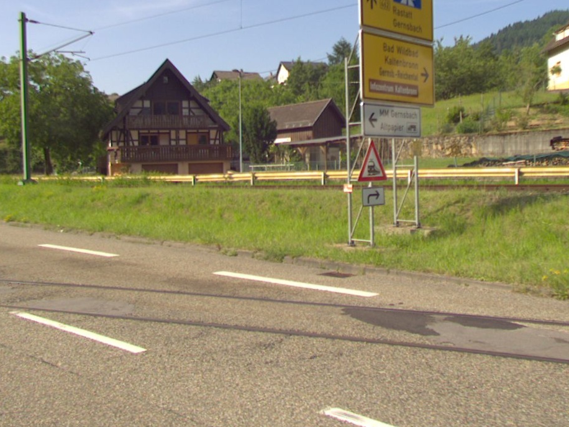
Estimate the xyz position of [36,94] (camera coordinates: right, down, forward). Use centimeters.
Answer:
(-2287, -1064, 5647)

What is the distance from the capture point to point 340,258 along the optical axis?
1034 cm

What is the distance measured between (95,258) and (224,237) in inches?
105

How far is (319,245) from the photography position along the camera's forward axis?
37.9ft

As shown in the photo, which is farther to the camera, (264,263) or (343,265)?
(264,263)

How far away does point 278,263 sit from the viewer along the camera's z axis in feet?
36.1

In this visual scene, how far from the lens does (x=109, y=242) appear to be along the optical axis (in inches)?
577

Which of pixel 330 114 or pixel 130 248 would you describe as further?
pixel 330 114

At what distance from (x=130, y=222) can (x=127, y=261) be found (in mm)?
5195

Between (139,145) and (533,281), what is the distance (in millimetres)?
45357

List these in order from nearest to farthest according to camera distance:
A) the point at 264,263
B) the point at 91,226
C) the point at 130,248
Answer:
the point at 264,263 < the point at 130,248 < the point at 91,226

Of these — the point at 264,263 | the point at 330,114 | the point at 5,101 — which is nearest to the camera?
the point at 264,263

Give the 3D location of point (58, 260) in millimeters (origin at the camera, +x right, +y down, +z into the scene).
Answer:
(-4127, 832, 11413)

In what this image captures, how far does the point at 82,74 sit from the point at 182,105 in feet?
47.2

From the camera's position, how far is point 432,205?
1286 centimetres

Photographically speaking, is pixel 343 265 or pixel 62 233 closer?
pixel 343 265

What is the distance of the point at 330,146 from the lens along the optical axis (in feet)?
137

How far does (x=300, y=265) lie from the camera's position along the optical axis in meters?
10.7

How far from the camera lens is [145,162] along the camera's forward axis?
4673 cm

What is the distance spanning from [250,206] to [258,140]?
96.8 ft

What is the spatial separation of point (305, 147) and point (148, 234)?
29477 millimetres

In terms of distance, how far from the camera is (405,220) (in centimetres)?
1265

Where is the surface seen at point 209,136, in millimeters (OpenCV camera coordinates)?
(-6370, -6340, 51986)
